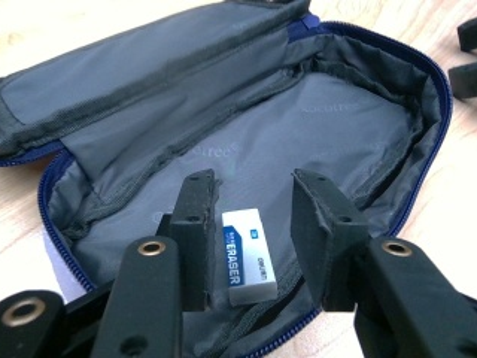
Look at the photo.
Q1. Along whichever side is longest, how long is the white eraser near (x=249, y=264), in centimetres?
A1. approx. 3.8 centimetres

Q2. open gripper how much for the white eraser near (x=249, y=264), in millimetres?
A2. approx. 17 millimetres

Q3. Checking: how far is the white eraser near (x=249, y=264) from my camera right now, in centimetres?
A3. approx. 12.9 centimetres

